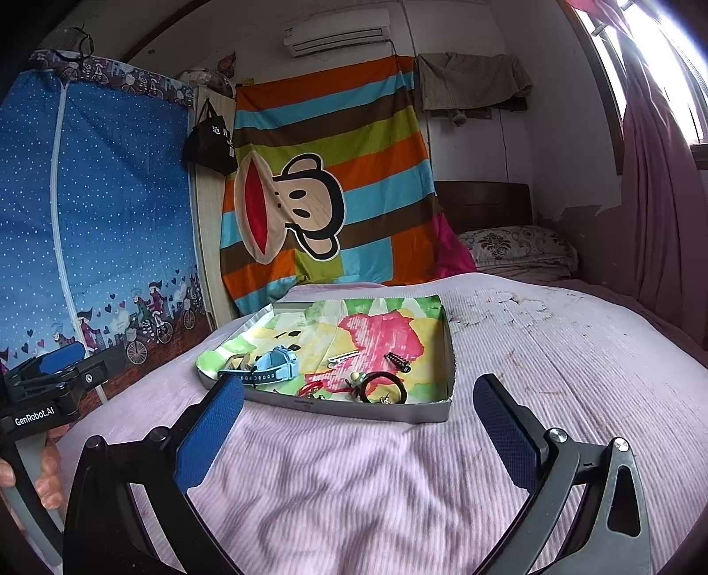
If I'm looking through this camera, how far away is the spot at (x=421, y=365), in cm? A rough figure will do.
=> Approx. 37 centimetres.
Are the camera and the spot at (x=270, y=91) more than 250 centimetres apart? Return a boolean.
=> False
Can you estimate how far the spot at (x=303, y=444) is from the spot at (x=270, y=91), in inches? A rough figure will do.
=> Approx. 79 inches.
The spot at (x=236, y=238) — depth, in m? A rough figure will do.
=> Approx. 1.42 metres.
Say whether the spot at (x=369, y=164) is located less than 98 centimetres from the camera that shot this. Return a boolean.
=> False
